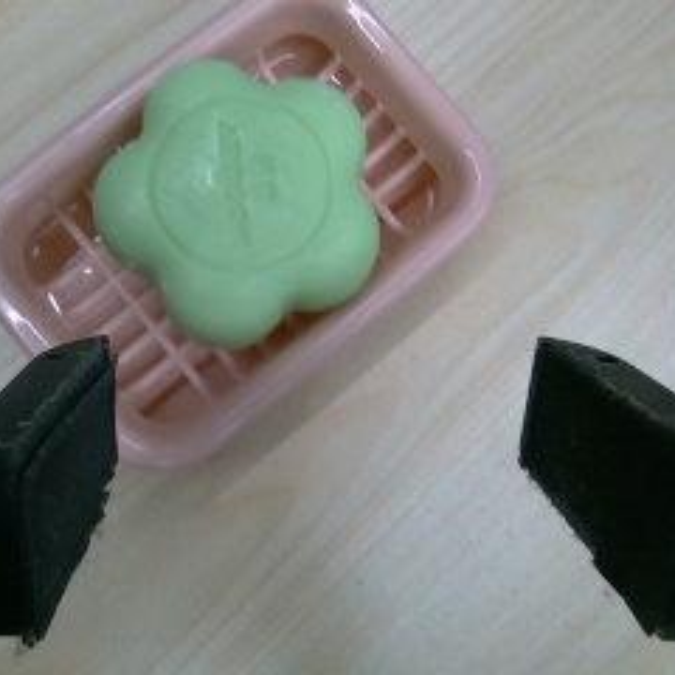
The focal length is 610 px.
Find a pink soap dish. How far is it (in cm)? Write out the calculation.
Location: (63, 296)
Endpoints: (121, 87), (340, 348)
Size in pixels = √((340 − 121)² + (348 − 87)²) = 341 px
True size ≈ 8.6 cm
Distance = focal length × true size / size in pixels = 610 × 8.6 / 341 = 15.4 cm
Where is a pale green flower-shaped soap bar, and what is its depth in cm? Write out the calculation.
Location: (232, 206)
Endpoints: (149, 99), (348, 297)
Size in pixels = √((348 − 149)² + (297 − 99)²) = 281 px
True size ≈ 6.4 cm
Distance = focal length × true size / size in pixels = 610 × 6.4 / 281 = 13.9 cm
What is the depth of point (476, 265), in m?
0.185
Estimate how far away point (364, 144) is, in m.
0.143
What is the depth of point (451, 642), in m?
0.174
